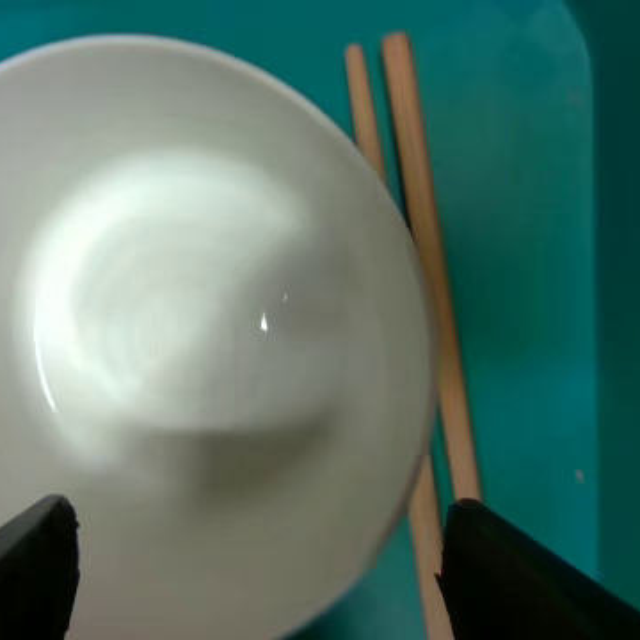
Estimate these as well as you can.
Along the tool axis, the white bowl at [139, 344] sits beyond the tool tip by 6.4 cm.
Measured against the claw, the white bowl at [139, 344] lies left.
